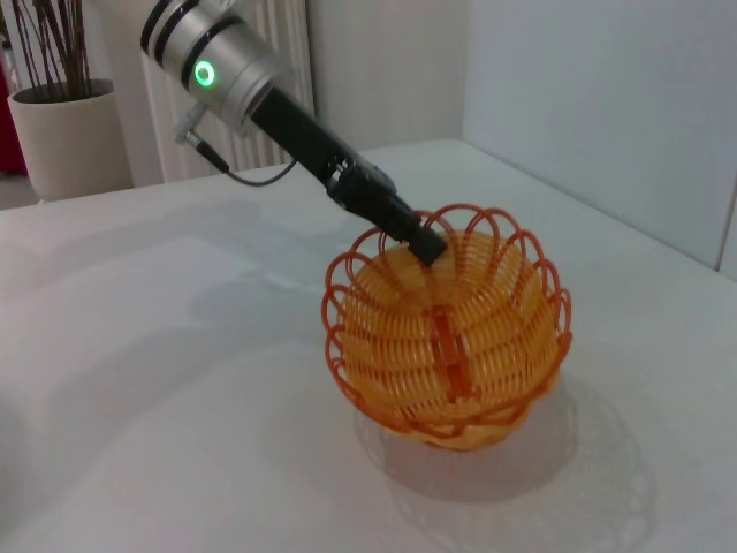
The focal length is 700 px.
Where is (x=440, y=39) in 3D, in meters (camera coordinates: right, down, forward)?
(0.106, -0.391, 1.149)

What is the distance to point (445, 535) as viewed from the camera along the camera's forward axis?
321 mm

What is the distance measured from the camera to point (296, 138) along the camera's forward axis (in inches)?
15.27

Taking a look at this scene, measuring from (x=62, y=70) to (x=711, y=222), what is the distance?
1.877 m

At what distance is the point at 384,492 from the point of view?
13.62 inches

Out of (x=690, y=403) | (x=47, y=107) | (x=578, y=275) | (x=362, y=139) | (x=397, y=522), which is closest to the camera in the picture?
(x=397, y=522)

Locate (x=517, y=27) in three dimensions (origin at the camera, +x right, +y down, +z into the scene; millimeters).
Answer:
(143, -254, 711)

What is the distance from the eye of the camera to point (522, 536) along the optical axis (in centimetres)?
31.9

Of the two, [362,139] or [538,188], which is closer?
[538,188]

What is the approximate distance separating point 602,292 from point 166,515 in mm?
334

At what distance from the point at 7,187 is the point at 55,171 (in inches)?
39.60

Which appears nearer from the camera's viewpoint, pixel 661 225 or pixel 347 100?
pixel 661 225

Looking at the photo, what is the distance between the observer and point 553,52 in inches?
26.15

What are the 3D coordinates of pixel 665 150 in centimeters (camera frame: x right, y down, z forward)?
(22.9, -10.1, 55.9)

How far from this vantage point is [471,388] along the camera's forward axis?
14.02 inches

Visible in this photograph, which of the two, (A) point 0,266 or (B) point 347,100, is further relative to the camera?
(B) point 347,100

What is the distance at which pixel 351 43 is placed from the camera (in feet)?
4.966

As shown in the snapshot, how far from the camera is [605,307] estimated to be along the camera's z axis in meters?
0.493

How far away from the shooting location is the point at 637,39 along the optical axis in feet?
1.849

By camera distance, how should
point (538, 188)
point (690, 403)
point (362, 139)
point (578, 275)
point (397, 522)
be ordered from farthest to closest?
point (362, 139), point (538, 188), point (578, 275), point (690, 403), point (397, 522)

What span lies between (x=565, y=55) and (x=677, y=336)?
1.022ft

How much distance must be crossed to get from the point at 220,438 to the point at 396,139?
3.533 ft

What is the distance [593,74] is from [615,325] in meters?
0.259
